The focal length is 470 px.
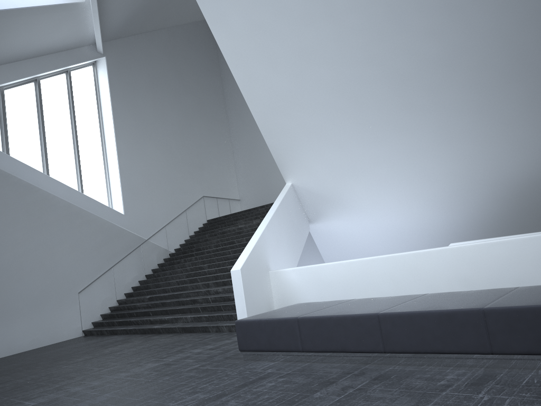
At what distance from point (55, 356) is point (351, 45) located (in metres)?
9.23

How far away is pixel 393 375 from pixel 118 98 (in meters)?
15.4

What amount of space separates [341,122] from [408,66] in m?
2.59

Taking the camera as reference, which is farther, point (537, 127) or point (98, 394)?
point (537, 127)

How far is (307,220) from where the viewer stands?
54.4 feet

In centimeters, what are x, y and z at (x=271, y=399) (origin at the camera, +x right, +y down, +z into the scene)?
(1, 192, 458)

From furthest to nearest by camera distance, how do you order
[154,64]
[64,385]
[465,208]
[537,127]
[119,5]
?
1. [154,64]
2. [119,5]
3. [465,208]
4. [537,127]
5. [64,385]

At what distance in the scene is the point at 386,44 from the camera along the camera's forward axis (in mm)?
9294

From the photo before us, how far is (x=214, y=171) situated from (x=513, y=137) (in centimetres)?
1492

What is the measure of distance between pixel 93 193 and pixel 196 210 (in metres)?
5.22

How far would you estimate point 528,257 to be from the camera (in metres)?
7.62

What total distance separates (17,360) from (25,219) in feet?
13.1

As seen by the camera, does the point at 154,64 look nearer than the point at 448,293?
No

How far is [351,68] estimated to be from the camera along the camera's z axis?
10.2m

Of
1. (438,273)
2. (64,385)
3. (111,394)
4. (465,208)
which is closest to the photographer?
(111,394)

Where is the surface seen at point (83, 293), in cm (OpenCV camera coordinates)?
(-567, 274, 1417)

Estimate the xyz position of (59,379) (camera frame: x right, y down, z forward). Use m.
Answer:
(-3.31, 2.78, 7.37)

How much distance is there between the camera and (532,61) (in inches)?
324

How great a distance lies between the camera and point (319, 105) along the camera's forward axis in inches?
459

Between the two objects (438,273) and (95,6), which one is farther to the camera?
(95,6)

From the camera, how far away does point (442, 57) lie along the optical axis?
29.4ft

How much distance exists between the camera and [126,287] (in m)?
15.8

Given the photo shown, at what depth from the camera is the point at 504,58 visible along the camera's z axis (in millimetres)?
8403
